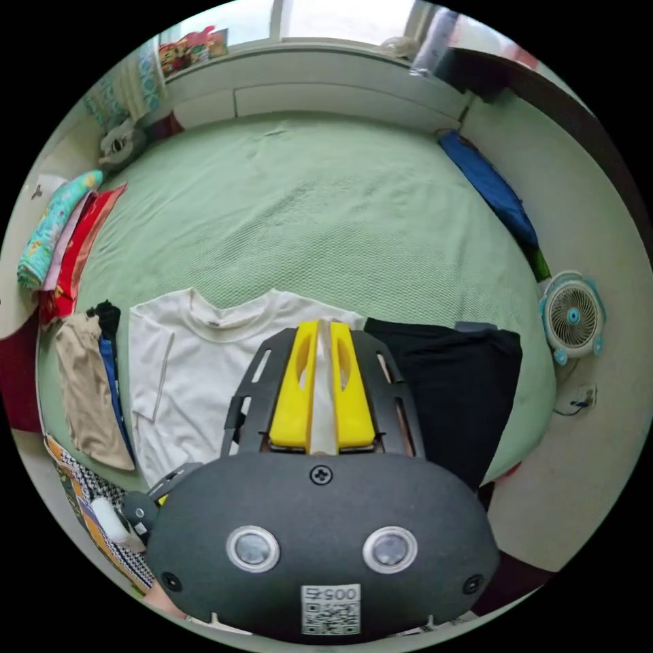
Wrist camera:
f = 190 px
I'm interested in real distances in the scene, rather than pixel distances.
Point column 220, row 202 lies at a distance from point column 217, row 430 of about 54.0 cm.
From the lens, point column 220, row 202 is about 38.7 cm away.
Of point column 202, row 440 and point column 226, row 222, nearest the camera position is point column 202, row 440.
The estimated distance from point column 202, row 440 to point column 299, row 292 is 33.9 cm.
The straight-line distance between point column 177, row 424 and point column 226, row 222 is 45.4 cm.
